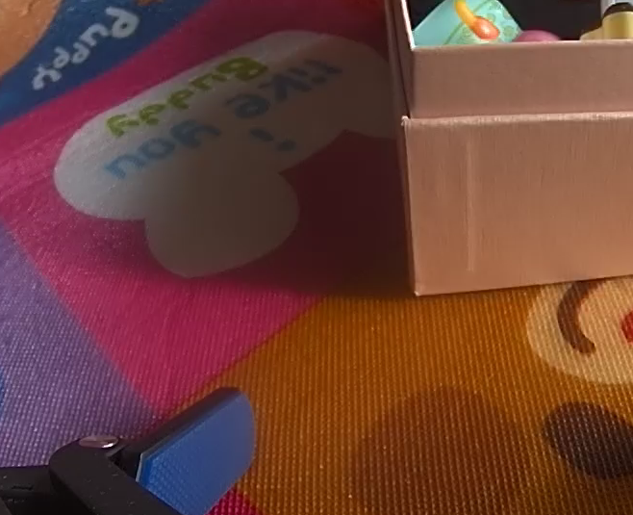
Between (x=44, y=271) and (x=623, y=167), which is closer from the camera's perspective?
(x=623, y=167)

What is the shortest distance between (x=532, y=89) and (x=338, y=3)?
0.216 m

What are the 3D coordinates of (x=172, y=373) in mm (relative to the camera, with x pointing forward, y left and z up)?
(183, 38, -30)

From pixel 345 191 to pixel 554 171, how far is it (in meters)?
0.087

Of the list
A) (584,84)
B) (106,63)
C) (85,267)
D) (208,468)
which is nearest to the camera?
(208,468)

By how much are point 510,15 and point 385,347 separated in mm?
114

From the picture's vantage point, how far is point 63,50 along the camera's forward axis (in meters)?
0.354

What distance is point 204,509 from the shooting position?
12.2 cm

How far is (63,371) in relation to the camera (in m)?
0.188

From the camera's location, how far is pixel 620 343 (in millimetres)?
167

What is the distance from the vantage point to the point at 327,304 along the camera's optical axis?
195 millimetres

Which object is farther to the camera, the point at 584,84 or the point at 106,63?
the point at 106,63

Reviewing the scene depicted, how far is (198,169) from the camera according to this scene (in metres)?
0.254

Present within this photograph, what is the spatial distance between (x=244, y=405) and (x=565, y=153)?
0.300ft

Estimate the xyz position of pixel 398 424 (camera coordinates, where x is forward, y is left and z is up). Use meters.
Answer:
(0.162, -0.018, -0.038)

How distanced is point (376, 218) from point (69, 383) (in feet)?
0.341

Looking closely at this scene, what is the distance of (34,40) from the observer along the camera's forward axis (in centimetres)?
36.1

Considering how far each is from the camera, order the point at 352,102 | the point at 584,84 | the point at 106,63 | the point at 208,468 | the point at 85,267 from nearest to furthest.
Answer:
the point at 208,468, the point at 584,84, the point at 85,267, the point at 352,102, the point at 106,63

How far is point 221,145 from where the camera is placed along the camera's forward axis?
0.266 m

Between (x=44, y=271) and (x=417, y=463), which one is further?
(x=44, y=271)

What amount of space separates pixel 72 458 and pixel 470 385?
0.331 ft

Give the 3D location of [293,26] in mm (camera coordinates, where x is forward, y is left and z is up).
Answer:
(338, 14, 111)

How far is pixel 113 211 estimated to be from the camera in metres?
0.242
